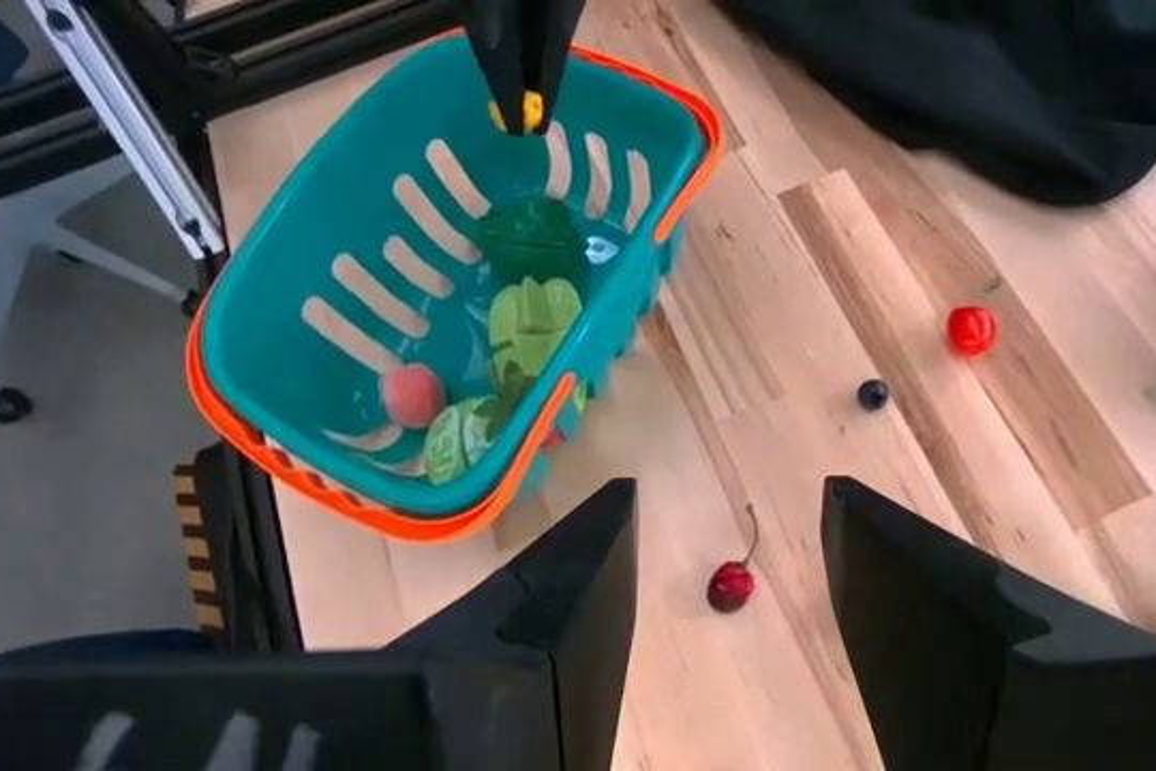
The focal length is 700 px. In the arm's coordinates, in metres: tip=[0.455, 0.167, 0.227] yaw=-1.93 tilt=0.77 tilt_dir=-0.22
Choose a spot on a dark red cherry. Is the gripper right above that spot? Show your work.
Dark red cherry: at (728, 583)
Where the gripper would land: (762, 618)
Offset right in the image: about -0.015 m
Offset up in the image: about 0.015 m
Image right, in the arm's axes = (cos(yaw), sin(yaw)) = (cos(-1.93), sin(-1.93)) = (-0.352, -0.936)
Image up, in the arm's axes = (-sin(yaw), cos(yaw)) = (0.936, -0.352)
Move = offset right * image right + offset up * image up = -0.015 * (-0.352, -0.936) + 0.015 * (0.936, -0.352) = (0.019, 0.009) m
New position = tip + move = (0.455, 0.167) + (0.019, 0.009) = (0.474, 0.176) m
Length of the move = sqrt(0.019^2 + 0.009^2) = 0.021 m
Lined up (within 0.02 m)? 0.021 >= 0.02, so no
